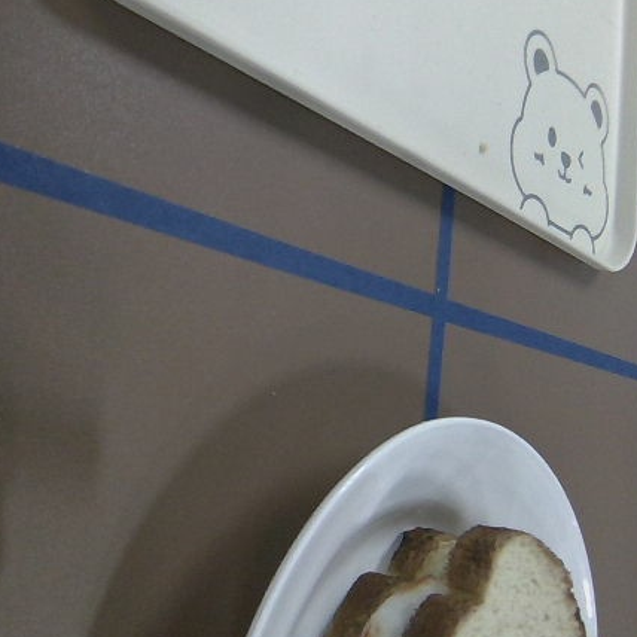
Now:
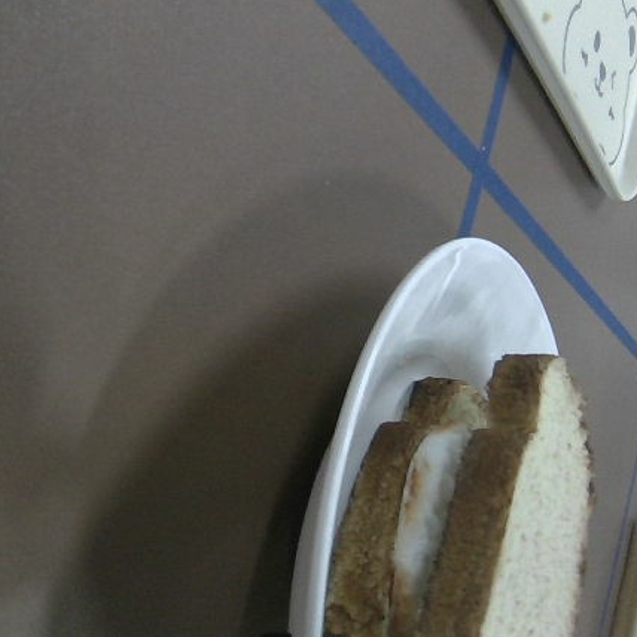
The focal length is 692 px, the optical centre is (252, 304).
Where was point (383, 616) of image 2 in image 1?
out of view
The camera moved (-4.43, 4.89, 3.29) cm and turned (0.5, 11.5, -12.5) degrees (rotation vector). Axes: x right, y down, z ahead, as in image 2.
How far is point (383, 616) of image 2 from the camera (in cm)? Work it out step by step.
Match in image 1: out of view, so can't triangulate
Depth: about 16.9 cm
